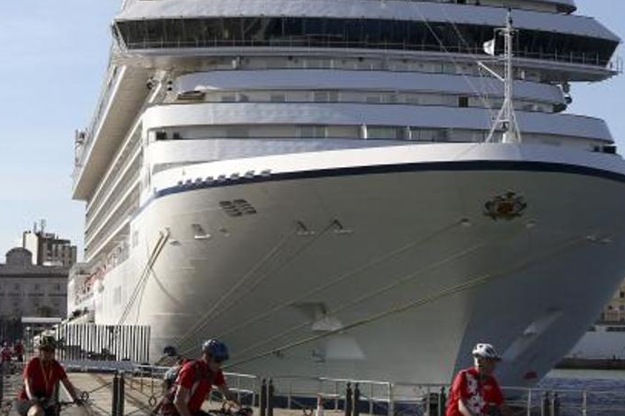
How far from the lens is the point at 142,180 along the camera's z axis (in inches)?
1468

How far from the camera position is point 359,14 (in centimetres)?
3524

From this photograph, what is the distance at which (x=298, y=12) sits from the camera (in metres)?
35.5

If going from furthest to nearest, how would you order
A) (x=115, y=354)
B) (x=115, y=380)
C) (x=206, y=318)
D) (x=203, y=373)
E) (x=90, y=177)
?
1. (x=90, y=177)
2. (x=115, y=354)
3. (x=206, y=318)
4. (x=115, y=380)
5. (x=203, y=373)

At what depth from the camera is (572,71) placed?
36934mm

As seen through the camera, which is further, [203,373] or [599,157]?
[599,157]

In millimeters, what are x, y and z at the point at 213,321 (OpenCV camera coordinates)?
(-1997, 2290, 32575)

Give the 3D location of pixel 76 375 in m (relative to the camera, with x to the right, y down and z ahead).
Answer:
(-6.21, 4.41, 42.45)

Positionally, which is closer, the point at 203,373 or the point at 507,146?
the point at 203,373

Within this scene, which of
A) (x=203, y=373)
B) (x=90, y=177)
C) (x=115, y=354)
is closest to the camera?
(x=203, y=373)

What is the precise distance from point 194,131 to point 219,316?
4.37m

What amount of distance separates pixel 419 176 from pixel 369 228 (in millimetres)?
1557

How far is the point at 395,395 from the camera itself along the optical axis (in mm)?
30880

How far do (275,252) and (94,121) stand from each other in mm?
28623

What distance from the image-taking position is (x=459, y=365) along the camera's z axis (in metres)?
28.9

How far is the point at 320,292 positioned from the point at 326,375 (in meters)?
1.83

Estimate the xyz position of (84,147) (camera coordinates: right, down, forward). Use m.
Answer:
(-8.89, -2.37, 62.66)

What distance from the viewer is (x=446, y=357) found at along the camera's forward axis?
95.4 feet

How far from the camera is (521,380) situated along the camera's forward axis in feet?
102

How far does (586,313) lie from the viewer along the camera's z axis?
31.3 metres

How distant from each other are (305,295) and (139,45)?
9235 millimetres

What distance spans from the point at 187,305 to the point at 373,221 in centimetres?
619

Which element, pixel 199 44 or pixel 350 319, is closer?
pixel 350 319
